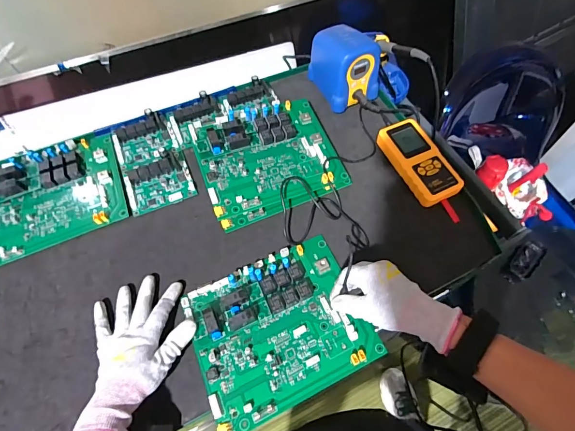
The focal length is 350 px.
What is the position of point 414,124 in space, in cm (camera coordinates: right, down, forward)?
(20.6, -14.8, 53.8)

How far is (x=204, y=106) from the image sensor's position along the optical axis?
599 mm

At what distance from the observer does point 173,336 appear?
0.415 m

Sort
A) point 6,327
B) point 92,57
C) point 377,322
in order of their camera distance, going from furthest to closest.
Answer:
1. point 92,57
2. point 6,327
3. point 377,322

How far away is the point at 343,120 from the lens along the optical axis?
1.930 feet

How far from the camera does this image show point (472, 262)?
458 millimetres

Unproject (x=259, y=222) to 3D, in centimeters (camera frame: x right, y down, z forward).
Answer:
(-3.8, 1.0, 51.1)

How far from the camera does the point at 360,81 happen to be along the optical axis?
1.833 ft

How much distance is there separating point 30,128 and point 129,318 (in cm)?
66.7

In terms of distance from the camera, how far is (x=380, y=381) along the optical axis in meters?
1.127

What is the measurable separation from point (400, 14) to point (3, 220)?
3.928 ft

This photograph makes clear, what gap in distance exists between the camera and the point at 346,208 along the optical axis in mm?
509

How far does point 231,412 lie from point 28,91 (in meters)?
0.837

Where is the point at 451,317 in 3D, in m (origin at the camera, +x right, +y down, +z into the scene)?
(0.163, 0.100, 0.334)

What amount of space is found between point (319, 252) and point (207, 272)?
15.6 centimetres

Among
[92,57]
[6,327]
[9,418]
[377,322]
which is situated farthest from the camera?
[92,57]

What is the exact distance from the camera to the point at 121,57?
80.7cm

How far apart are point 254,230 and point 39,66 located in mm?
700

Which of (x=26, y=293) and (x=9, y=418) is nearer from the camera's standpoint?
(x=9, y=418)

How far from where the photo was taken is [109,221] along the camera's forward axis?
1.701 ft

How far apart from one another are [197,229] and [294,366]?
23.1 centimetres

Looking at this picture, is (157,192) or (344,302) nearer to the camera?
(344,302)
